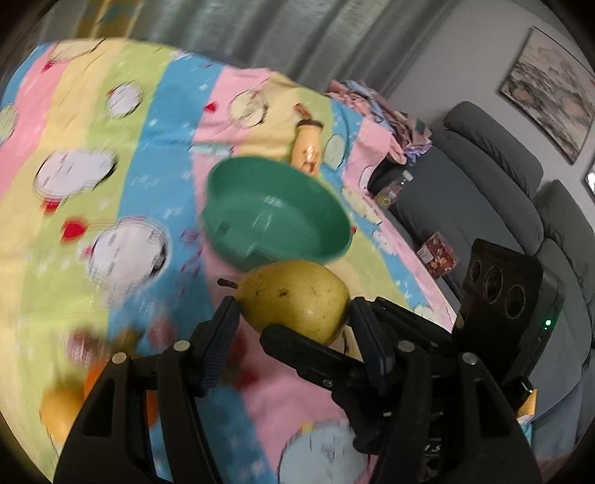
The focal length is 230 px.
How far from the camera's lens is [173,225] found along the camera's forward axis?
0.271m

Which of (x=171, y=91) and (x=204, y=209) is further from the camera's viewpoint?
(x=171, y=91)

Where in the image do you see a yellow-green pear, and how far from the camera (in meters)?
[294,302], 0.108 meters

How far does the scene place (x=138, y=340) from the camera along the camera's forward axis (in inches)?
6.14

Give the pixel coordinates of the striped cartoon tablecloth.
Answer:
(112, 149)

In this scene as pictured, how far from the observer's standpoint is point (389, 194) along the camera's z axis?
29.30 inches

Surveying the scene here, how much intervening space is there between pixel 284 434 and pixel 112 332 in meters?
0.188

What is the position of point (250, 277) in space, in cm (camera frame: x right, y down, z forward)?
(-2.7, 1.9, 12.3)

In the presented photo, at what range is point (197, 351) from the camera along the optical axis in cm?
7.4

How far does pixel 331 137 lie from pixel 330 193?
12.99 inches

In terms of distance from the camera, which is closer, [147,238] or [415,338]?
[415,338]

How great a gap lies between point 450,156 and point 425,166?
174 mm

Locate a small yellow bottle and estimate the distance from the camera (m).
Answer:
(307,149), 0.501 m

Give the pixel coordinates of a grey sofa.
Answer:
[502,168]

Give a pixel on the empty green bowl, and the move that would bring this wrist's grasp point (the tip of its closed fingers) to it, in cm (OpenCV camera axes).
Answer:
(238, 253), offset (-5.6, -2.5, 7.8)

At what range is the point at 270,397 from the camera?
18.2 centimetres

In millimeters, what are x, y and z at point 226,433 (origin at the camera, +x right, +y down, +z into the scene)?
(-62, 164, 138)

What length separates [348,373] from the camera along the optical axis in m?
0.087

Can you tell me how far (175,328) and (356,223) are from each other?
0.454 metres

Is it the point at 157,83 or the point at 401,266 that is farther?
the point at 401,266

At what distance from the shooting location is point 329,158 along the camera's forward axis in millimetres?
633

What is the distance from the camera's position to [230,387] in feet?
0.569
